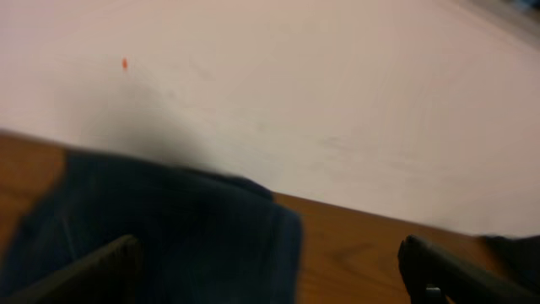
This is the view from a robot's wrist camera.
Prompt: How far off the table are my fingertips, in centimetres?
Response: 29.3 centimetres.

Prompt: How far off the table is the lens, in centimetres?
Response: 37.9 centimetres.

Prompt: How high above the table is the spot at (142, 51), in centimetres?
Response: 18.9 centimetres.

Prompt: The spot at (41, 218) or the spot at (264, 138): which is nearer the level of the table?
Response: The spot at (41, 218).

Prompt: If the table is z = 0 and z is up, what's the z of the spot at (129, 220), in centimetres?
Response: 7.7 centimetres.

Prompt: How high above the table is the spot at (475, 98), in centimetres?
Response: 28.4 centimetres.

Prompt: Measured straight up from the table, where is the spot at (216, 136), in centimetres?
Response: 9.6 centimetres.

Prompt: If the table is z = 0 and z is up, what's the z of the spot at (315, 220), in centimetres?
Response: 0.0 centimetres.

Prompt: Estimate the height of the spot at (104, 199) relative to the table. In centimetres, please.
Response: 7.5 centimetres.

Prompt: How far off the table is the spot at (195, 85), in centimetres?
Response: 16.8 centimetres.

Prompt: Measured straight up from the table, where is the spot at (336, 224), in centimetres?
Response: 0.0 centimetres.

